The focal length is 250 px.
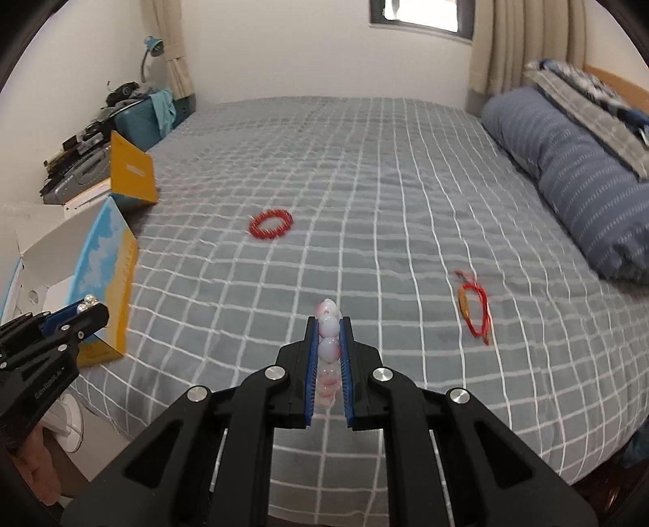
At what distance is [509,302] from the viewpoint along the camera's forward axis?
275 mm

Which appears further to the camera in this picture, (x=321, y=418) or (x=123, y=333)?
(x=123, y=333)

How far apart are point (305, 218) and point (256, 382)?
360 mm

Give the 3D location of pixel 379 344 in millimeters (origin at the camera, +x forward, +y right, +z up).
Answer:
(253, 51, -85)

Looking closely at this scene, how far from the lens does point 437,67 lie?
0.796m

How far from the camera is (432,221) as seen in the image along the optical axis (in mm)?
398

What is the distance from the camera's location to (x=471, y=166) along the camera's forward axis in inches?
23.88

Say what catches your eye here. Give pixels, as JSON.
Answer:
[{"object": "shelf", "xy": [81, 162]}, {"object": "red cord bracelet", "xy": [473, 308]}, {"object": "blue striped pillow", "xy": [576, 178]}, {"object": "pink bead bracelet", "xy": [329, 345]}]

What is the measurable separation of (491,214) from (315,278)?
1.267ft

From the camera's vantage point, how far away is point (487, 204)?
45.5 cm

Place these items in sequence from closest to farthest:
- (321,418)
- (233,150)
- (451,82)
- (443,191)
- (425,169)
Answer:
(321,418), (443,191), (425,169), (233,150), (451,82)

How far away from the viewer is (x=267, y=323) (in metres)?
0.273

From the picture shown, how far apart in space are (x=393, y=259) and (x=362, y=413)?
0.292 meters

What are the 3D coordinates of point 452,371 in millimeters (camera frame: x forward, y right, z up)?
(227, 130, -115)

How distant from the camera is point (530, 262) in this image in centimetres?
31.7

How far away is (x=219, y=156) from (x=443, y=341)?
763 millimetres

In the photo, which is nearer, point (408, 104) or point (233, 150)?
point (233, 150)

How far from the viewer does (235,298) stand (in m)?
0.296
